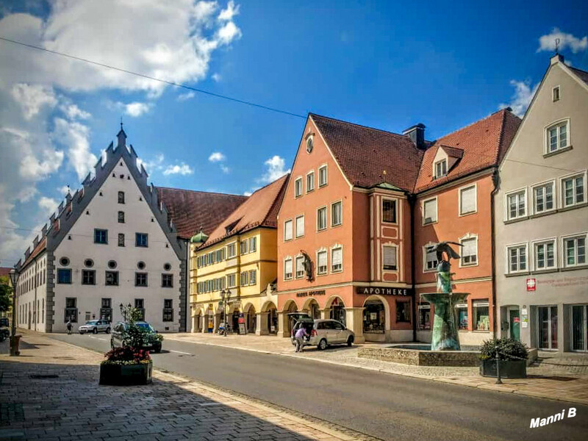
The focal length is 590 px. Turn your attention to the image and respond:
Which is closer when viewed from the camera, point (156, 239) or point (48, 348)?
point (48, 348)

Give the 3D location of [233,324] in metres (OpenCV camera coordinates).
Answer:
(-6.06, 10.39, 58.91)

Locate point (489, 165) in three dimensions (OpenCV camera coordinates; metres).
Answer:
(10.97, -3.11, 33.03)

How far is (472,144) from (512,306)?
37.7 feet

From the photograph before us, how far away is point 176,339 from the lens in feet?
157

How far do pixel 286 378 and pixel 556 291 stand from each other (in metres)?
15.5

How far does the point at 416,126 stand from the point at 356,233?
12810 millimetres

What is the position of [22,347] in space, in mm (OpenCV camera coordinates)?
(-16163, 7546, 35094)

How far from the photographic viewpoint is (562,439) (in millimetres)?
9648

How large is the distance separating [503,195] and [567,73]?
6942mm

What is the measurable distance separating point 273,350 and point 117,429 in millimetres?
23464

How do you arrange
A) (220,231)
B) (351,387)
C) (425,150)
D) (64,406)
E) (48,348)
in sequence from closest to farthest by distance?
1. (64,406)
2. (351,387)
3. (48,348)
4. (425,150)
5. (220,231)

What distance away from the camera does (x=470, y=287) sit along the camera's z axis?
111 ft

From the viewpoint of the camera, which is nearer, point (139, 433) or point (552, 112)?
point (139, 433)

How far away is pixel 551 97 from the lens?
95.1ft

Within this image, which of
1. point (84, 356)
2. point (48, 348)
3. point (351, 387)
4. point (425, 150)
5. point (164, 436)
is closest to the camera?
point (164, 436)

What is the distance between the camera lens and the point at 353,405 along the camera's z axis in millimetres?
13242

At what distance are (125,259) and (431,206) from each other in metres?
46.5

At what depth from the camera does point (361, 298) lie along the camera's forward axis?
37844 mm

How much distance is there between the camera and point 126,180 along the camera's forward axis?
7506 cm

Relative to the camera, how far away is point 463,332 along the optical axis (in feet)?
110

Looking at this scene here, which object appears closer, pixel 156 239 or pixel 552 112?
pixel 552 112

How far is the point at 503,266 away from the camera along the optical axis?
103 feet
